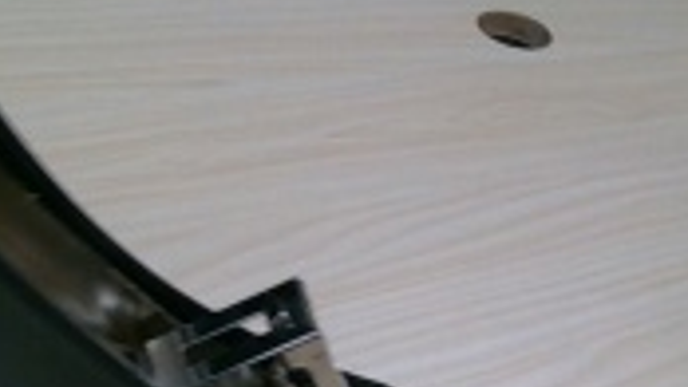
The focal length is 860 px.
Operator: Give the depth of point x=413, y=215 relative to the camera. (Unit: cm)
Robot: 40.2 cm.
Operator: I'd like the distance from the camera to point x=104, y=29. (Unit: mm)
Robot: 484 mm.
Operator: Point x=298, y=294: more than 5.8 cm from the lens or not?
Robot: Yes.
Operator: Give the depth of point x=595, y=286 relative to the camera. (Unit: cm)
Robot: 38.2 cm.
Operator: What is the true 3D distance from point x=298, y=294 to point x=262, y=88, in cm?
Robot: 33.2 cm.
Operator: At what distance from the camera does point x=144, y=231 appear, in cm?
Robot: 36.4 cm.
